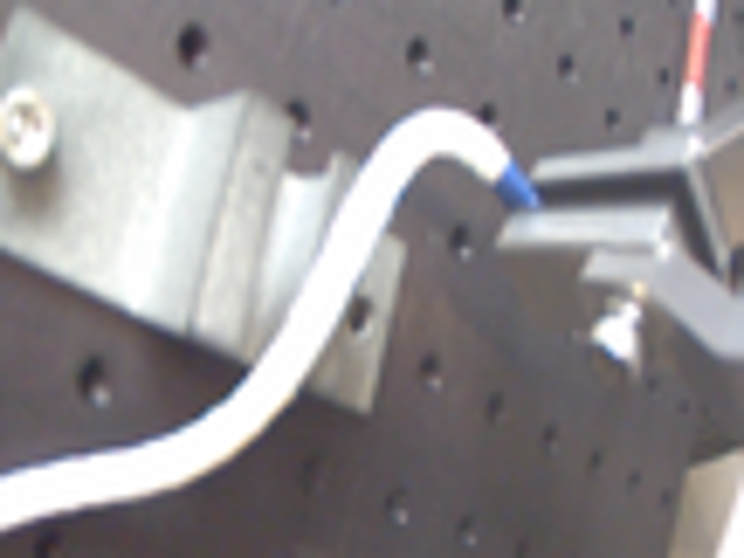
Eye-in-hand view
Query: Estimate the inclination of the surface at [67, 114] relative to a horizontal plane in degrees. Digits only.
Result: 2
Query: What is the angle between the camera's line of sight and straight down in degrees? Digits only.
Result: 37
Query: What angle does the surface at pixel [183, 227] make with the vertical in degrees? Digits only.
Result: 1
